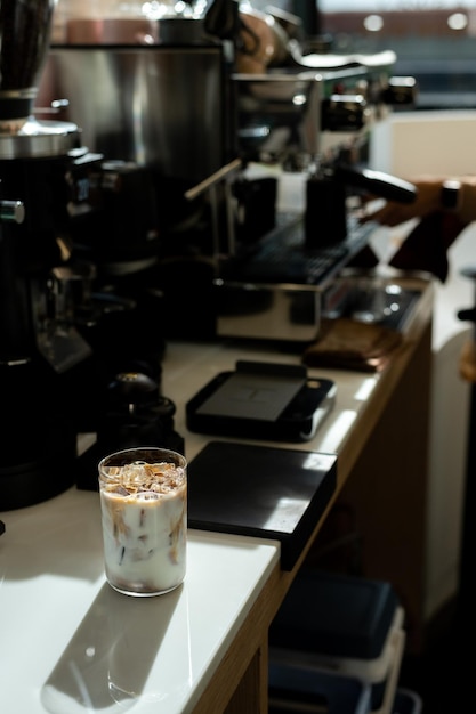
The camera is separated from the spot at pixel 183,71 by 164 cm.
In camera coordinates, the glass of iced coffee at 144,519 has a depth of 116 cm.
Straight-line distance, the glass of iced coffee at 144,519 to the black mat on counter at 260,493: 18 cm.
Depth comparison of the spot at pixel 426,225 and the black mat on counter at 260,493: the farther is the spot at pixel 426,225.
The distance from the camera to the spot at pixel 188,61 is 163 cm.
The distance from the camera to the spot at pixel 258,454 comes out to 139 cm.
